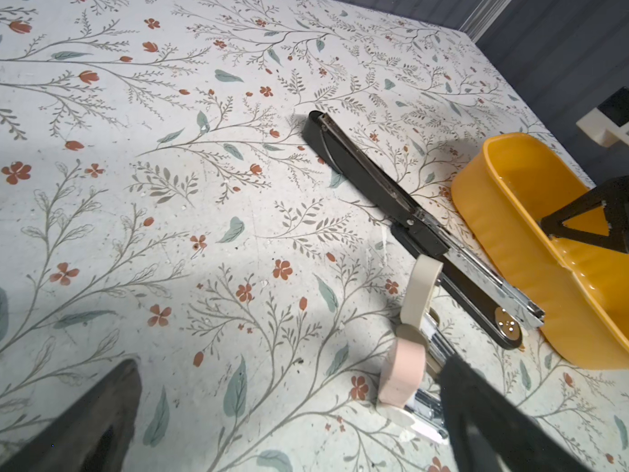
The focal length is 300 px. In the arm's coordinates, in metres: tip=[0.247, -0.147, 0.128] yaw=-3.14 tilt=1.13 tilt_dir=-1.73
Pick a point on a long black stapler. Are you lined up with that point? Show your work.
Long black stapler: pixel (488, 298)
Going straight down, the gripper lands at: (222, 408)
Offset right in the picture ≈ 0.244 m
Offset up in the picture ≈ 0.088 m
Picture right, in the arm's axes = (cos(yaw), sin(yaw)) = (cos(-3.14), sin(-3.14)) = (-1.000, -0.002)
Picture up, in the arm's axes = (-sin(yaw), cos(yaw)) = (0.002, -1.000)
Move = offset right · picture right + offset up · picture up = 0.244 · (-1.000, -0.002) + 0.088 · (0.002, -1.000) = (-0.244, -0.088) m
Goal = tip + move = (0.247, -0.147) + (-0.244, -0.088) = (0.003, -0.235) m
Length of the move = √((-0.244)² + (-0.088)²) = 0.259 m
Lined up (within 0.02 m)? 0.259 ≥ 0.02, so no
